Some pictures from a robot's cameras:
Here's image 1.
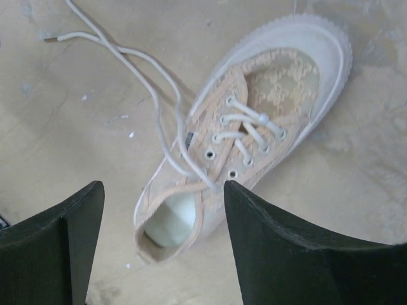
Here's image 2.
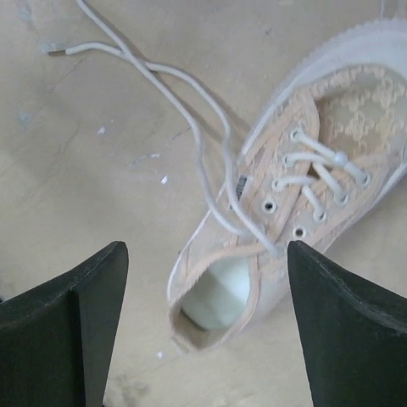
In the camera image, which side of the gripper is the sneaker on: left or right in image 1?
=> right
